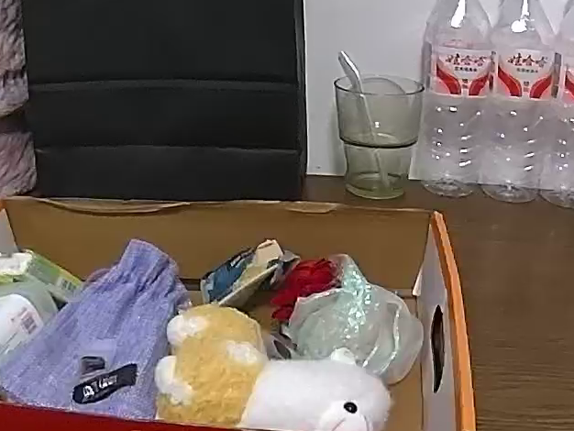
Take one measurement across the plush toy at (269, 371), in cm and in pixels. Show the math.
Physical size ≈ 11.3 cm
Edge pixels: (159, 361), (380, 381)
Size in pixels = √((380 − 159)² + (381 − 361)²) = 222 px
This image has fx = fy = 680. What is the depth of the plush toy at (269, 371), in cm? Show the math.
Distance = focal length × physical size ÷ size in pixels = 680 × 11.3 ÷ 222 = 34.6 cm
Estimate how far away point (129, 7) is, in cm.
55.3
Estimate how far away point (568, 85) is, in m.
0.552
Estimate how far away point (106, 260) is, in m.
0.521
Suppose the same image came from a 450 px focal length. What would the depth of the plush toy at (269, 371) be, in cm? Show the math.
Distance = focal length × physical size ÷ size in pixels = 450 × 11.3 ÷ 222 = 22.9 cm
